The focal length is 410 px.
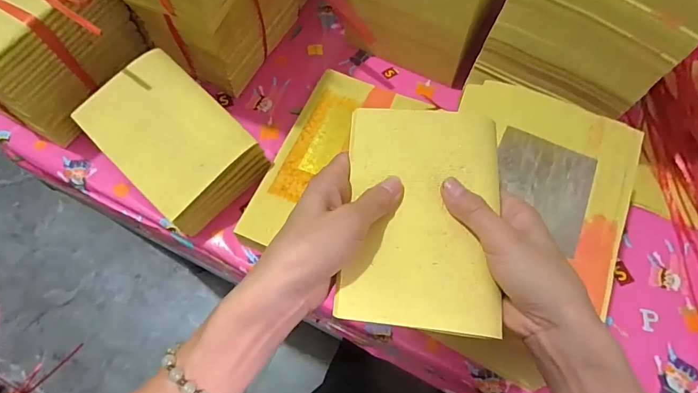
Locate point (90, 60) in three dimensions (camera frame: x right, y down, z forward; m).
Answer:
(-0.292, -0.154, 0.463)

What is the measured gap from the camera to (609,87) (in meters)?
0.419

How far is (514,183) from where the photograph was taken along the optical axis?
14.62 inches

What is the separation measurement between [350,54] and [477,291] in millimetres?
397

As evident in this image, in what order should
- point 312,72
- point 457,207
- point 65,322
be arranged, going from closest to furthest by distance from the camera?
point 457,207 < point 312,72 < point 65,322

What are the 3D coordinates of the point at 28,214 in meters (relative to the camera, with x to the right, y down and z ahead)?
(-0.942, 0.051, 1.205)

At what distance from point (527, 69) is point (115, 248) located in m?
1.171

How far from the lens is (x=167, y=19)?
1.457 ft

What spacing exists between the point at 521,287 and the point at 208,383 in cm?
20.1

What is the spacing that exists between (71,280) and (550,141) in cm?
126.3

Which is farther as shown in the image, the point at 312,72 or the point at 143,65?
the point at 312,72

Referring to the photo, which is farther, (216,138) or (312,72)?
(312,72)

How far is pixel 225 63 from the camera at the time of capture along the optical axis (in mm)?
472

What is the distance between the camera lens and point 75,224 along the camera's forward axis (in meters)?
1.201

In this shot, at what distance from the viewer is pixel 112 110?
420mm

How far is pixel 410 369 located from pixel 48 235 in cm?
119.8

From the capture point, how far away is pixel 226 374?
25.1 centimetres

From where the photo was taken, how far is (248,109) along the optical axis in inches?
20.48

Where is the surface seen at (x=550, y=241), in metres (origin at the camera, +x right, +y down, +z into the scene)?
(0.133, 0.030, 0.275)

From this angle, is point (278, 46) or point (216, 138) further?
point (278, 46)

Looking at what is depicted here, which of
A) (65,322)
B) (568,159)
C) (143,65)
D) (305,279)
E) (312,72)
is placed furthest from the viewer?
(65,322)

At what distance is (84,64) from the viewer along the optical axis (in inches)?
18.03

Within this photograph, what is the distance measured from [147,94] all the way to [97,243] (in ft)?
3.122
